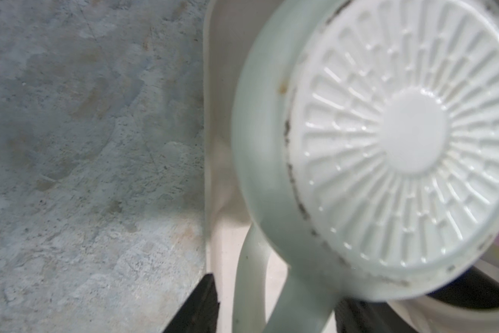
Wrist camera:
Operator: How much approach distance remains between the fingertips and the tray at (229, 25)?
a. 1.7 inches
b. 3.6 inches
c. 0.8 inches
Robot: b
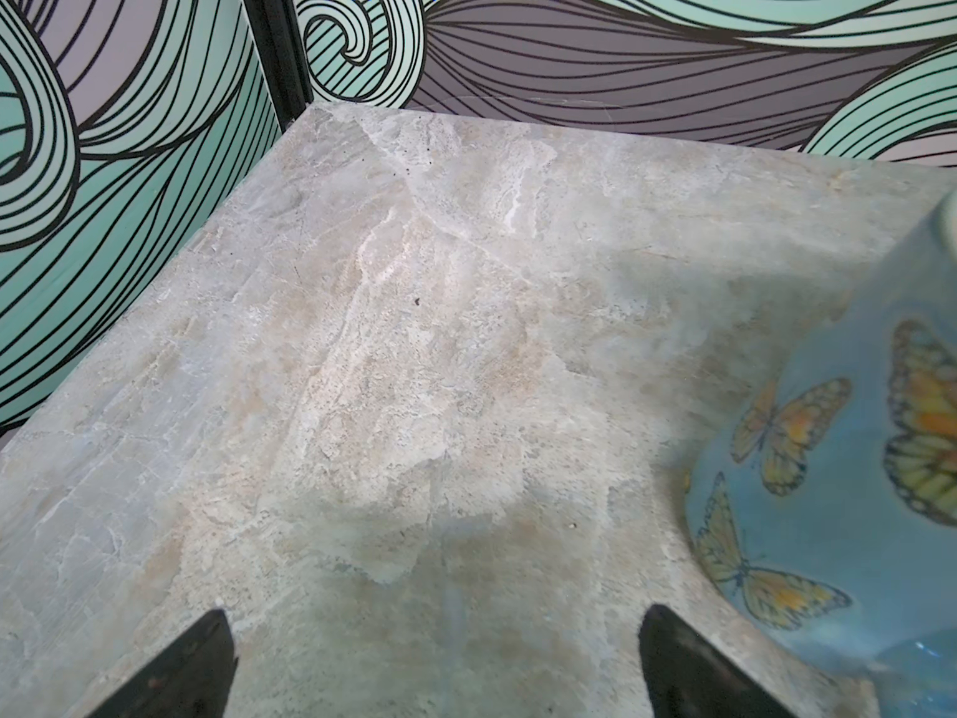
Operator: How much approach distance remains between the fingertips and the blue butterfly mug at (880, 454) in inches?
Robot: 0.4 inches
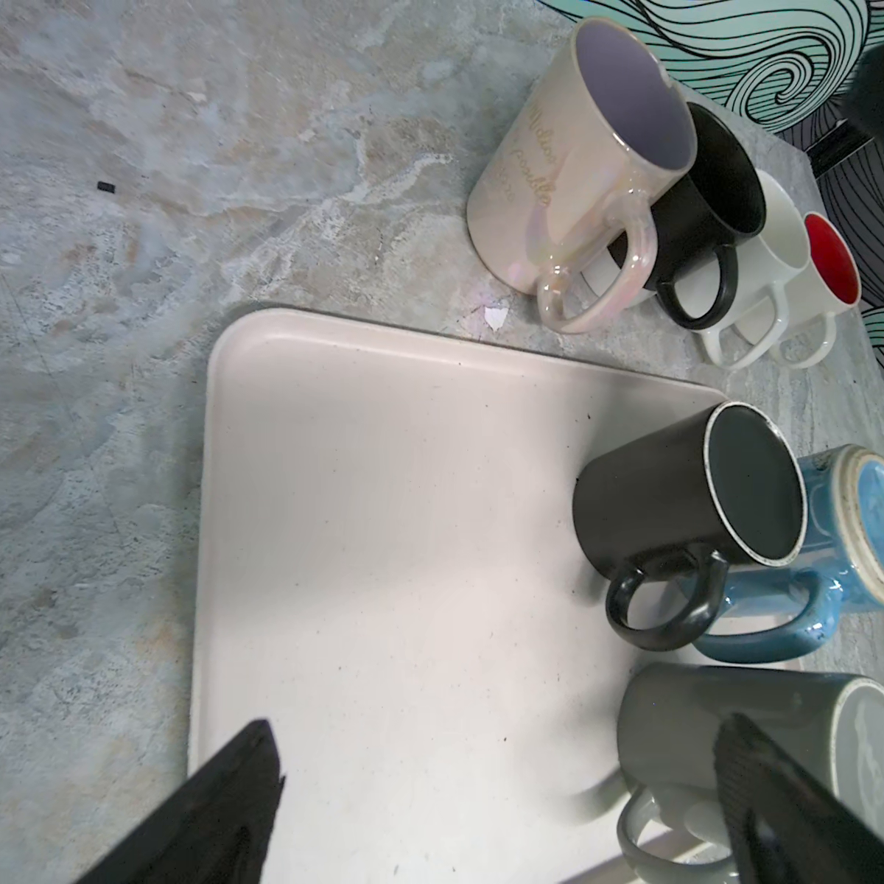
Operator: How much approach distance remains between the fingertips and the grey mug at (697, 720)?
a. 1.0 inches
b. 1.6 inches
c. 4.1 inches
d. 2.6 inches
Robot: c
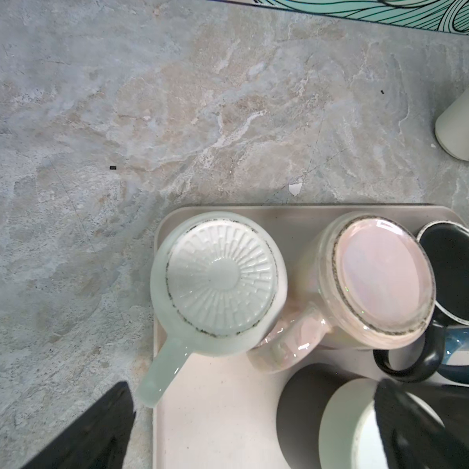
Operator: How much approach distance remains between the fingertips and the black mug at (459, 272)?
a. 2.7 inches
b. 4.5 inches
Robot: b
